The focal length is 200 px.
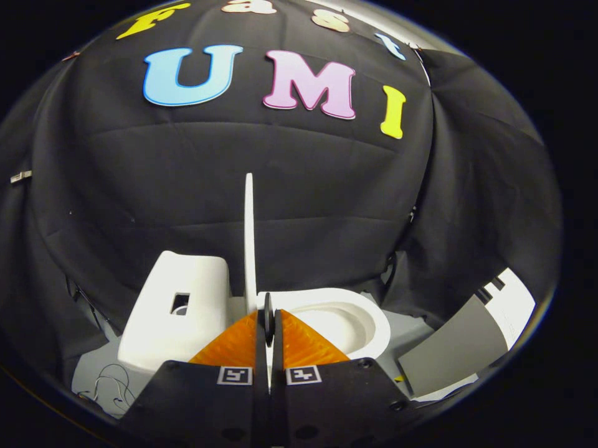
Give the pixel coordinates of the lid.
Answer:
(248,236)

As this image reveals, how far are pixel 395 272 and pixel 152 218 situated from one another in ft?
4.513

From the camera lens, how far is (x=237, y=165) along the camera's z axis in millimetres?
630

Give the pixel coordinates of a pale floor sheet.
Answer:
(87,373)

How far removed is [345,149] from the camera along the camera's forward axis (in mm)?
759

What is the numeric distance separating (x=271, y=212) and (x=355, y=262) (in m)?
0.627

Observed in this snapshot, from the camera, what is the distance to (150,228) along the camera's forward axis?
58.2 cm

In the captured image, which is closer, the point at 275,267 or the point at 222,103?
the point at 222,103

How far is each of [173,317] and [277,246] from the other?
0.593m

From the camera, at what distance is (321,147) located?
719mm

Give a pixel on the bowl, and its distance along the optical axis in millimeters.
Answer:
[346, 320], 655 millimeters

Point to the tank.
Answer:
[177,311]

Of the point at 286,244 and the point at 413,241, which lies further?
the point at 413,241

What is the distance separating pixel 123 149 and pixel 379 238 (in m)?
1.270

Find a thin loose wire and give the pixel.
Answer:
(123, 383)

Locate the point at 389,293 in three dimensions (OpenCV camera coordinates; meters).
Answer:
(0.642, 0.532, 1.238)

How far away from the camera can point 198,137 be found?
531 mm

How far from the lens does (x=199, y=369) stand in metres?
0.055

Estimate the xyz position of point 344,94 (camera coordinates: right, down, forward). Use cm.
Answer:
(20.2, -58.4, 64.0)

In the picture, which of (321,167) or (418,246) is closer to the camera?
(321,167)

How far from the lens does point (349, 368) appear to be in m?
0.063

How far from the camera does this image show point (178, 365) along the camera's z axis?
53mm
